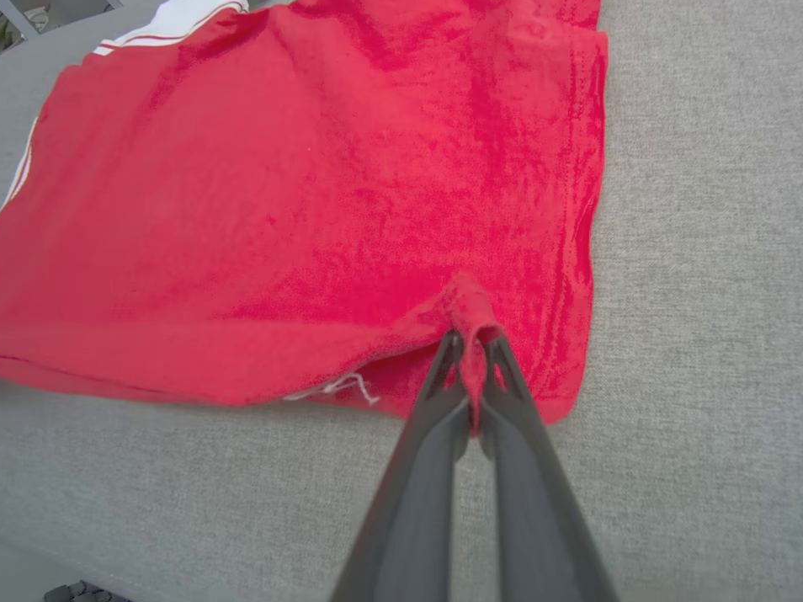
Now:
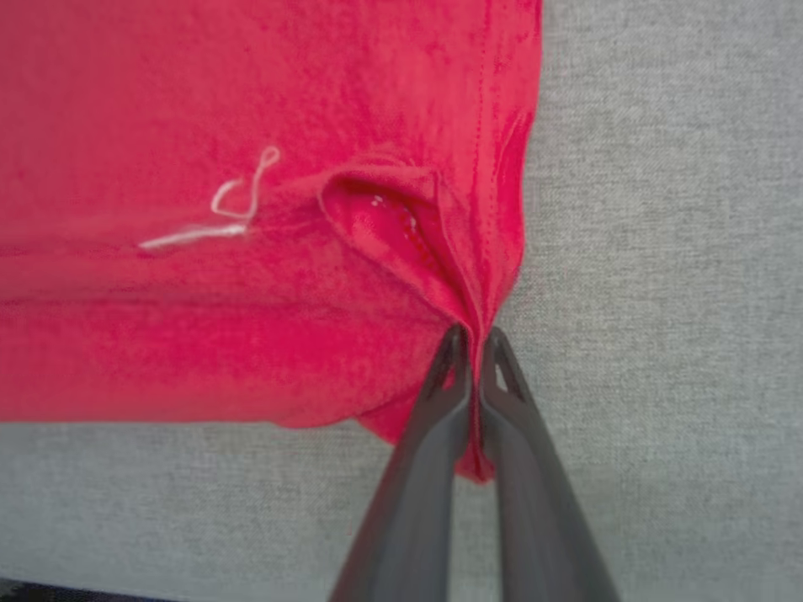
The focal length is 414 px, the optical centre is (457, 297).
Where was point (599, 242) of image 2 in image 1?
[660, 362]
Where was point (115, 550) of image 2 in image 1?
[234, 568]
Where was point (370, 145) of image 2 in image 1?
[491, 276]
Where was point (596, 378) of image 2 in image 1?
[656, 475]
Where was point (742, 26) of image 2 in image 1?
[773, 213]
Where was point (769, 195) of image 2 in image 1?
out of view
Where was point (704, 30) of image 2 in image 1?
[742, 215]
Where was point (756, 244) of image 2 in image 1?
[795, 376]
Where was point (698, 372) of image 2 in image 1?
[748, 481]
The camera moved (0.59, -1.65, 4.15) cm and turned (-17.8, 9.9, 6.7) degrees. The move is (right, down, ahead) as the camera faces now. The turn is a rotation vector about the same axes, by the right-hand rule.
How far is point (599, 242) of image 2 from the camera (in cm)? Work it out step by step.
Same point in image 1: (660, 362)
Lens distortion: small
With the camera's turn undone = (660, 362) rotated by (17.8, -9.9, -6.7) degrees = (577, 213)
Shift in y = 213 - 242 = -29 px
Pixels from centre = 213 - 297 = -84 px
Depth = (focal length * move down - pixels from centre * move ahead) / shift = (414 * (-1.65) - (-84) * 4.15) / (-29) = (-683.1 - (-348.6)) / (-29) = -334.5 / (-29) = 11.5 cm
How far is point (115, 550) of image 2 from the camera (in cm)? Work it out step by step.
Same point in image 1: (234, 568)
Lens distortion: too large to triangulate
Depth: about 13.5 cm
